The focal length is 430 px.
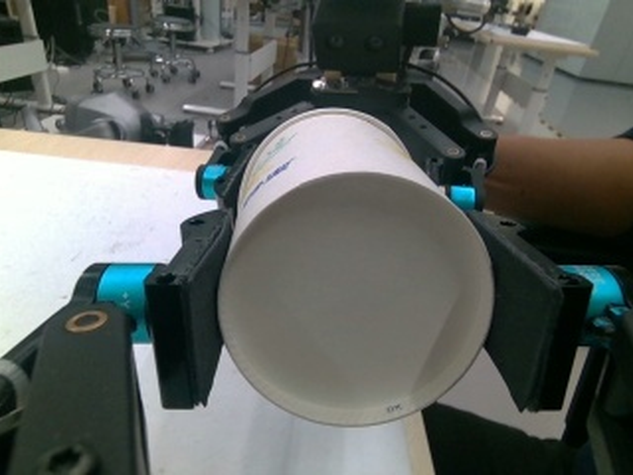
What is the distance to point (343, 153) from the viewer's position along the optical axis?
0.088m

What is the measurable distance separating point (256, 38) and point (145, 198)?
3110 mm

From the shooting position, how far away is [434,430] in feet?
1.183

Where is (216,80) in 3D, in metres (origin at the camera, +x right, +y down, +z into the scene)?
(-0.834, -1.311, 3.541)

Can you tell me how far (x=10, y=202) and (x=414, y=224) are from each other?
1.394ft

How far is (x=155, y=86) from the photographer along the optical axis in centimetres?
320.0

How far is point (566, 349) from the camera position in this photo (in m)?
0.075

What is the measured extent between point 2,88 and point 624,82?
532.5 cm

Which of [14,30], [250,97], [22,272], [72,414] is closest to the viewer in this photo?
[72,414]

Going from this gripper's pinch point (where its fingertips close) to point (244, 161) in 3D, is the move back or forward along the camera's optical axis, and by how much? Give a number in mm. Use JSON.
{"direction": "forward", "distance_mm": 65}

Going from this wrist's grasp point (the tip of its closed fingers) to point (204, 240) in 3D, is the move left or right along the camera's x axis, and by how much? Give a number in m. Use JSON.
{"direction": "left", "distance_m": 0.032}

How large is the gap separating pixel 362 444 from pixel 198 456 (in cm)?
8.3

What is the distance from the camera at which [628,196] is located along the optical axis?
0.308 m

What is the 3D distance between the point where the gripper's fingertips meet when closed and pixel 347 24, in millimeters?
136

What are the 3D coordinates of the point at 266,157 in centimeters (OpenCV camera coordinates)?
(-1.5, -2.3, 12.4)

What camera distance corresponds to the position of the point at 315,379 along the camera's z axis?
8.8cm

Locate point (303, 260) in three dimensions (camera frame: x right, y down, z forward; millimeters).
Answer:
(-2, 4, 82)

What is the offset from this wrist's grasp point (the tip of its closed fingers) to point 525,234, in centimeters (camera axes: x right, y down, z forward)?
(15.6, -0.8, 22.7)

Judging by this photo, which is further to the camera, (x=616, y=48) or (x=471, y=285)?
(x=616, y=48)

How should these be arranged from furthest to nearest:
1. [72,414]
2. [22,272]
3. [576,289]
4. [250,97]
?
1. [22,272]
2. [250,97]
3. [576,289]
4. [72,414]

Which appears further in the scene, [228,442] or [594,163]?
[594,163]

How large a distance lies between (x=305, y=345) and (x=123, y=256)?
29.2 cm

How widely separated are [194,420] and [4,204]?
29.7cm

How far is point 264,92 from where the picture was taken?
20.8 centimetres

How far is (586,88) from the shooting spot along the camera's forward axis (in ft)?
14.952

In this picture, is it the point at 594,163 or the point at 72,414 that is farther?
the point at 594,163

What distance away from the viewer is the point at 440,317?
8.7 cm
